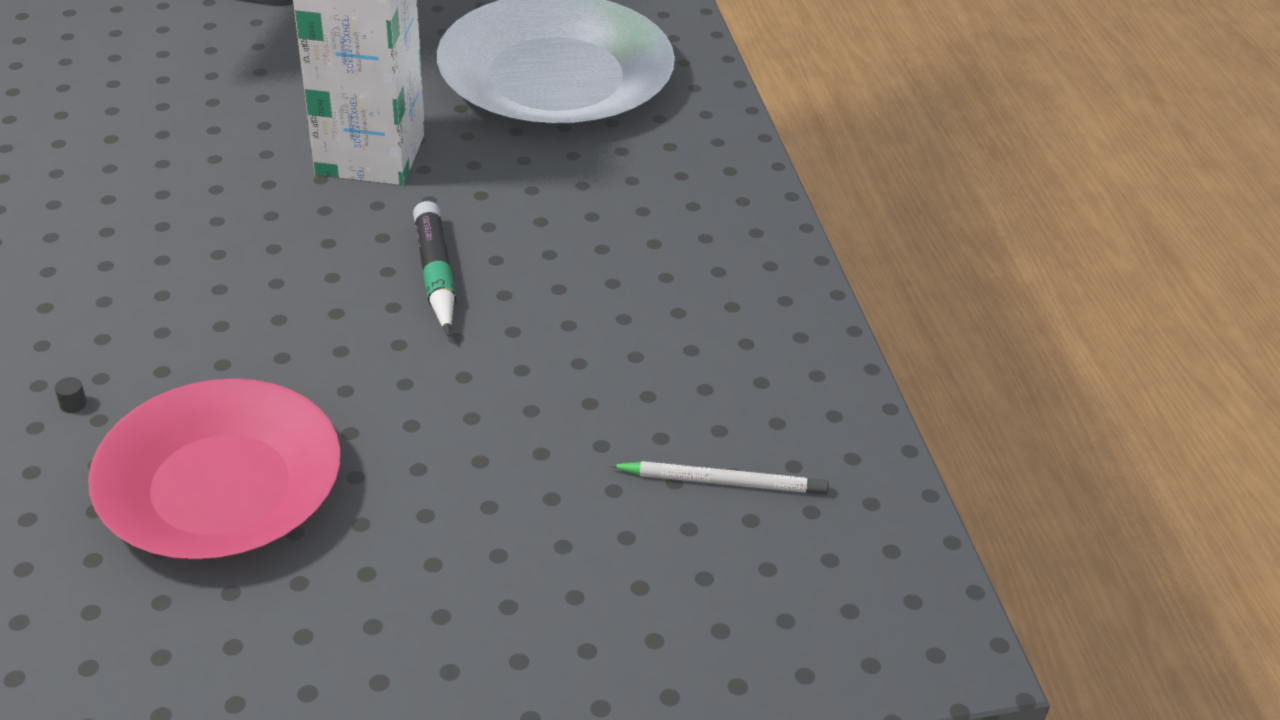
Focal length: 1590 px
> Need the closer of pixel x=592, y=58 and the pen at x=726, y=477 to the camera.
the pen at x=726, y=477
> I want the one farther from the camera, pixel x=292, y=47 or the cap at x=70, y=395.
pixel x=292, y=47
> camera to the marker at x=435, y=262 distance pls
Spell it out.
forty-two inches
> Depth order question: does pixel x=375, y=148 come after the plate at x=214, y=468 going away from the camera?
yes
